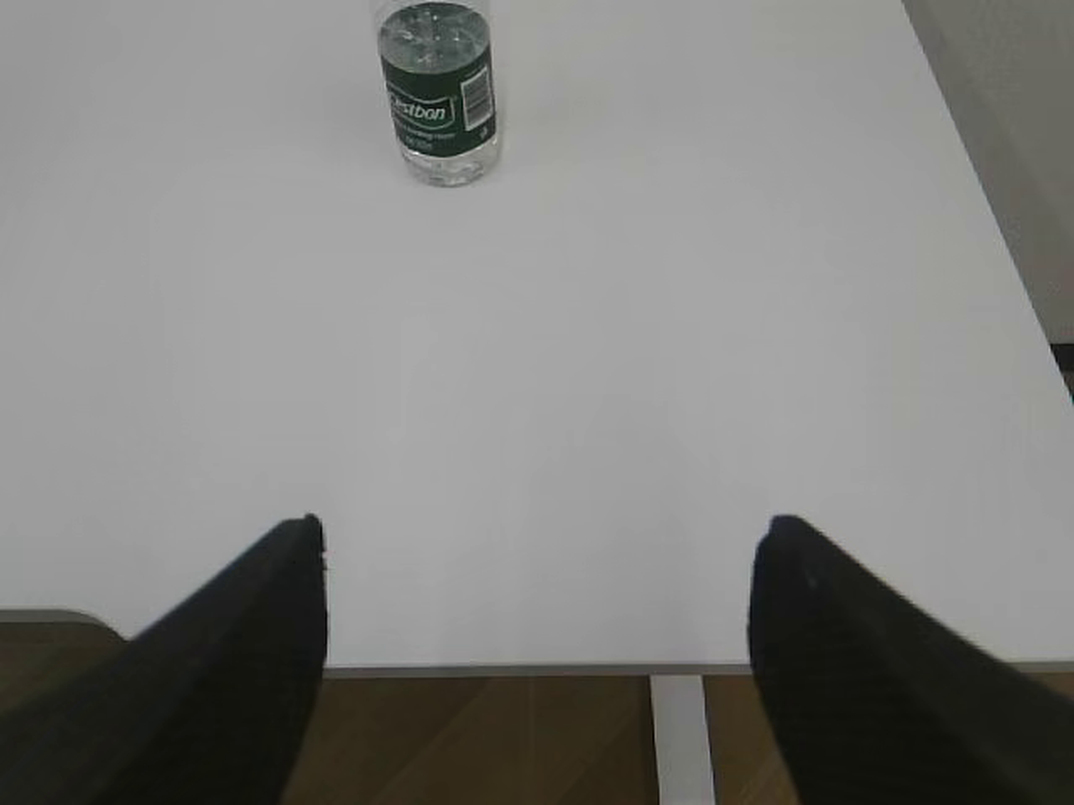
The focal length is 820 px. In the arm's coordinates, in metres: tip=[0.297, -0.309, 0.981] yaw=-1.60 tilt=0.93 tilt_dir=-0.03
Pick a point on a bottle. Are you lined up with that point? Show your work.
Bottle: at (438, 93)
Where the gripper would land if it went straight down: (518, 716)
Gap right in the picture ≈ -0.040 m
Gap up in the picture ≈ 0.287 m
Picture right, in the arm's axes = (cos(yaw), sin(yaw)) = (cos(-1.60), sin(-1.60)) = (-0.029, -1.000)
Picture up, in the arm's axes = (-sin(yaw), cos(yaw)) = (1.000, -0.029)
Move = gap right × picture right + gap up × picture up = -0.040 × (-0.029, -1.000) + 0.287 × (1.000, -0.029) = (0.288, 0.032) m
Target = tip + move = (0.297, -0.309) + (0.288, 0.032) = (0.585, -0.277) m
Distance to move = √(0.288² + 0.032²) = 0.290 m
Lined up (within 0.02 m)? 0.290 ≥ 0.02, so no
